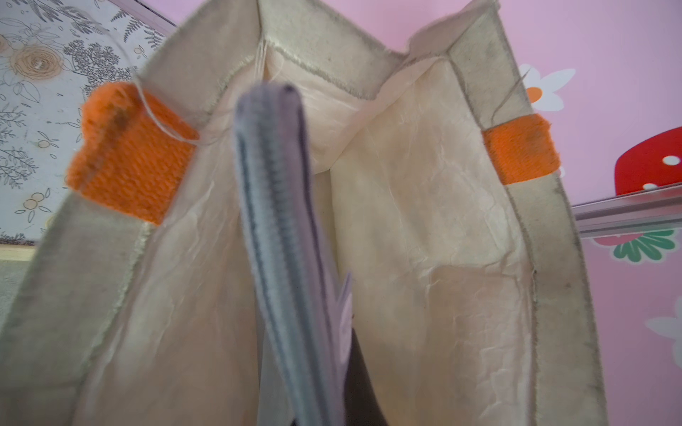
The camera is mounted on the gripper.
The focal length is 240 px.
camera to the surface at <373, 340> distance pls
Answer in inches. 10.3 inches
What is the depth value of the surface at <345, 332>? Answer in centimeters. 8.8 centimeters
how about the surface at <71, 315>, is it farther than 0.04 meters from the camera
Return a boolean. true
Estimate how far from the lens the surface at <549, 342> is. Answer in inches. 5.8 inches
